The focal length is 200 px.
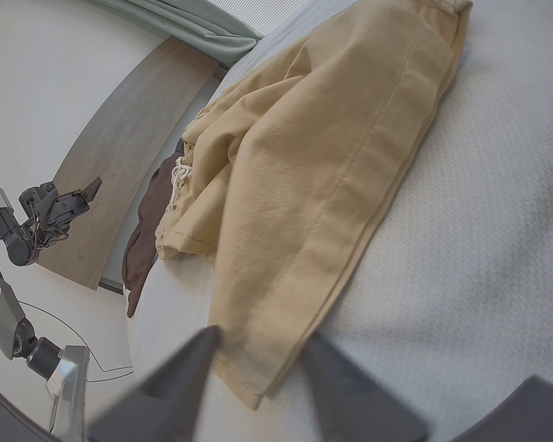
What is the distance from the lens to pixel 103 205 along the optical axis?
68.6cm

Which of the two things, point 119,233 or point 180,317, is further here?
point 119,233

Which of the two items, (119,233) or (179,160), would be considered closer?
(179,160)

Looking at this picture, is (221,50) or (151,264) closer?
(151,264)

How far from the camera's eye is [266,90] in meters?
0.134

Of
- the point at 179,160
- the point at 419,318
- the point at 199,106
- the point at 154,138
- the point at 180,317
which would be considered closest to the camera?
the point at 419,318

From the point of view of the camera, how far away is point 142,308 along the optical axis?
30.9 centimetres

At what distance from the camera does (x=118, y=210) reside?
72.6 centimetres

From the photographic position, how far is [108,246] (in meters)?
0.688

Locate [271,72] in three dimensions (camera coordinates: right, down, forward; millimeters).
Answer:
(-1, -131, 153)

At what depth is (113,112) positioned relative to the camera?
71.5 cm

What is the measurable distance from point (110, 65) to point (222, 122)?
1.272 meters

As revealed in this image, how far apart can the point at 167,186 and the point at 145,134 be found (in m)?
0.657

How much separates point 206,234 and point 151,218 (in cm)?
32.3

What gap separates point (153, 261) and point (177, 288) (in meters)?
0.212

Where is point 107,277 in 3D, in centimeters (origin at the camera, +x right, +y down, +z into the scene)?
(-76.2, 25.9, 70.3)

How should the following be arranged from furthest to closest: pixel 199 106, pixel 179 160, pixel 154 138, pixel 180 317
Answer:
pixel 199 106, pixel 154 138, pixel 179 160, pixel 180 317

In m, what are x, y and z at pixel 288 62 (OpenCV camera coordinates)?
(0.012, -0.129, 0.138)

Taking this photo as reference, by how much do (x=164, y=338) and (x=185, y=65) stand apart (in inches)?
53.80

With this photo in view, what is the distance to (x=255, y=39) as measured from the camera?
88.9 centimetres

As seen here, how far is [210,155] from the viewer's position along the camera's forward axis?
0.556ft

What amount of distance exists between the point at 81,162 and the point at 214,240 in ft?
3.168

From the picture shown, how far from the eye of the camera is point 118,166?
2.411 ft
